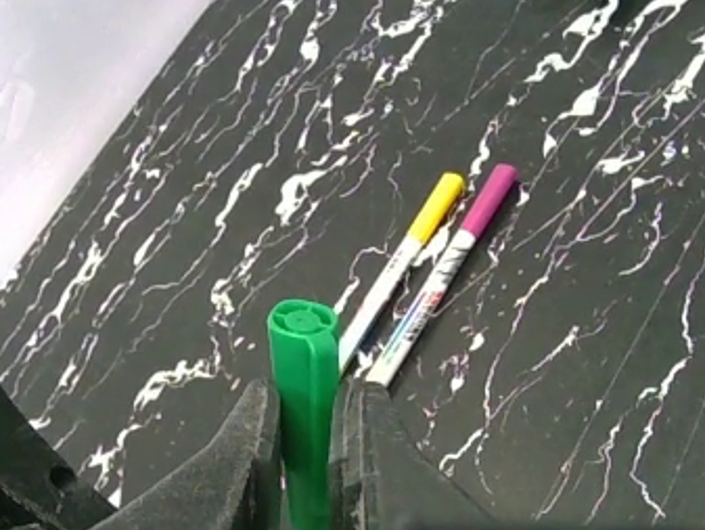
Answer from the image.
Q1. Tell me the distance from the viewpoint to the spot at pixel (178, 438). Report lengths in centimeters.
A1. Its depth is about 46.0 cm.

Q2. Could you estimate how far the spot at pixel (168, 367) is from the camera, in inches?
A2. The spot at pixel (168, 367) sits about 19.6 in away.

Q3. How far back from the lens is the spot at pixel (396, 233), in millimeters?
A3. Depth: 454 mm.

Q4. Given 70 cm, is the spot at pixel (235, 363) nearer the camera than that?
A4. yes

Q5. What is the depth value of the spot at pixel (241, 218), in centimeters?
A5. About 54.0 cm.

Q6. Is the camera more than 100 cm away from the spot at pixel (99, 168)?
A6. no

